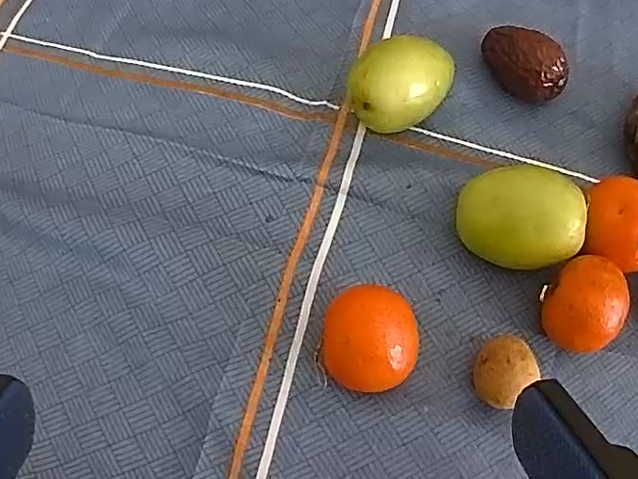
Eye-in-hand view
Nudge the green fruit near (x=521, y=215) a little rightward in the picture: are the tangerine near (x=370, y=335) and the green fruit near (x=521, y=215) then further apart or closer together?
=> further apart
From the camera's view, a person staring at the green fruit near (x=521, y=215) hears 'look at the tangerine near (x=370, y=335)'. Which way do they turn, left or right?
=> left
